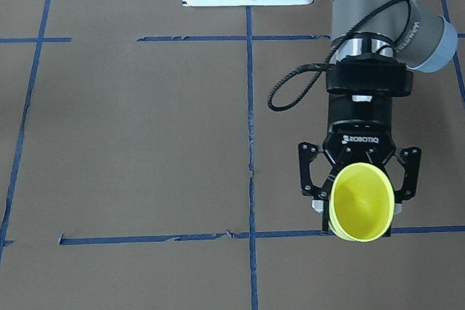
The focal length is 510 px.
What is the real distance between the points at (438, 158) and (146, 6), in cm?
63.6
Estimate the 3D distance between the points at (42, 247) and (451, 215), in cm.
66.7
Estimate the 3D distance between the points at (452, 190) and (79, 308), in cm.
63.3
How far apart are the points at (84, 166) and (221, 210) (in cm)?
25.0
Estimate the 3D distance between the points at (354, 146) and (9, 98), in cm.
67.4
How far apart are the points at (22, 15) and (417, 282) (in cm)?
88.9
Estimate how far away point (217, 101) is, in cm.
93.2
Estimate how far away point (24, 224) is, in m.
0.822
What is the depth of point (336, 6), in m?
0.611
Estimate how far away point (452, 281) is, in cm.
81.5
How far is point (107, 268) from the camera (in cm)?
80.6
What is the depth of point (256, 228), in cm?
83.9
